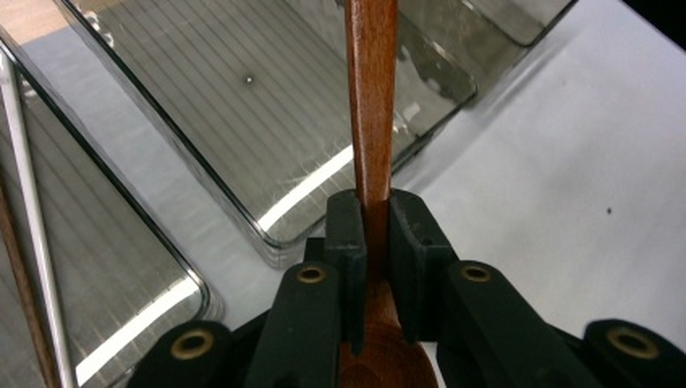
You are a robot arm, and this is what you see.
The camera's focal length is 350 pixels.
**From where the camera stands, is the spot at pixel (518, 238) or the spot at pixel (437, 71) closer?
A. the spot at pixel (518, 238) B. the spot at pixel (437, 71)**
B.

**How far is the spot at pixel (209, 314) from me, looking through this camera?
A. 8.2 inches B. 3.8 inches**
A.

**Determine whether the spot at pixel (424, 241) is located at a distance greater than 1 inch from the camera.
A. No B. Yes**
B.

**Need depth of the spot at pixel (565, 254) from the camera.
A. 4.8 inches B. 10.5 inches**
B.

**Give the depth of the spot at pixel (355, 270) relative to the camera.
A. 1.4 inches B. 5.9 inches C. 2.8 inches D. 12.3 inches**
C.

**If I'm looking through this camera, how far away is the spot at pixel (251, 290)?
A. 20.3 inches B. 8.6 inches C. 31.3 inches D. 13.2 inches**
B.

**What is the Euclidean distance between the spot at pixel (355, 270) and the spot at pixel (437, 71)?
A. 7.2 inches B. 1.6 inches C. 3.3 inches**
A.

